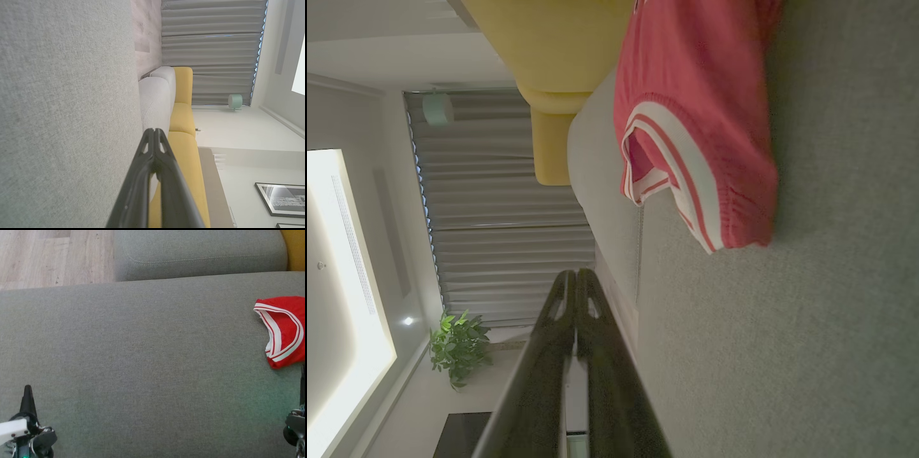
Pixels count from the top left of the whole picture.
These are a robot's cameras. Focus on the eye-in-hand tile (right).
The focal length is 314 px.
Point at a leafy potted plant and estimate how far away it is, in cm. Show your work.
Position in the image: (458, 346)
Edge pixels: (456, 315), (463, 385)
Size in pixels = sqrt((463 - 456)^2 + (385 - 315)^2) = 70 px
Real size ≈ 78.1 cm
Distance = focal length * real size / size in pixels = 314 * 78.1 / 70 = 350.3 cm
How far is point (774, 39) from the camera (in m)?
0.153
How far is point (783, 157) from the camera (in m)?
0.152
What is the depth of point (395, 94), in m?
3.342
